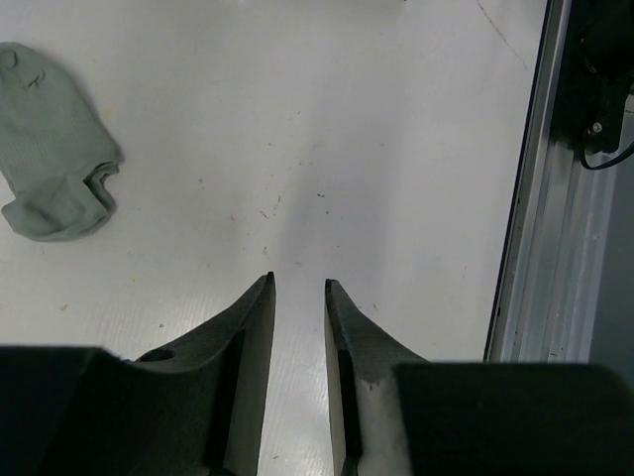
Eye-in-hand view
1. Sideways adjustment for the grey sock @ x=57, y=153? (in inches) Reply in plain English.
My estimate is 7.9 inches to the left.
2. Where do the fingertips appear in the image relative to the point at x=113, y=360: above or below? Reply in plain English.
In the image, the fingertips are above the point at x=113, y=360.
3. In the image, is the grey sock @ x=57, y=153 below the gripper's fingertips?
No.
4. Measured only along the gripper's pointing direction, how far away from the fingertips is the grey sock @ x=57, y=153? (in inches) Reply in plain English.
Around 6.4 inches to go.
